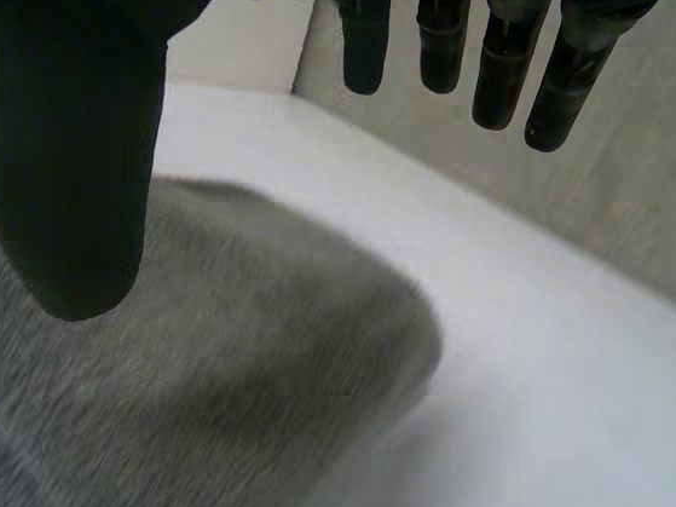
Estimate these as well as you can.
How long would a straight line from point (469, 323) to point (531, 265) be?
[A] 37.3 cm
[B] 131.3 cm
[C] 70.0 cm
[D] 19.9 cm
=> [D] 19.9 cm
Tell me which of point (469, 323) and point (602, 272) is more distant from the lens.
[A] point (469, 323)
[B] point (602, 272)
=> [B] point (602, 272)
Need depth of point (613, 477) from the camera.
[A] 15.9 cm
[B] 9.4 cm
[C] 27.1 cm
=> [C] 27.1 cm
Let me know the depth of point (402, 133).
[A] 130.6 cm
[B] 81.0 cm
[C] 50.2 cm
=> [B] 81.0 cm
In three-dimensional space, how far apart are point (460, 165) and point (358, 111)?
[A] 23.0 cm
[B] 36.0 cm
[C] 9.4 cm
[D] 14.7 cm
=> [A] 23.0 cm
Depth reading at point (358, 111)?
[A] 49.0 cm
[B] 86.7 cm
=> [B] 86.7 cm
What's the length of the vector from point (602, 272) to point (613, 477)?
[A] 184.2 cm
[B] 38.6 cm
[C] 84.4 cm
=> [B] 38.6 cm
Give me the depth of point (531, 265).
[A] 52.9 cm
[B] 37.4 cm
=> [A] 52.9 cm
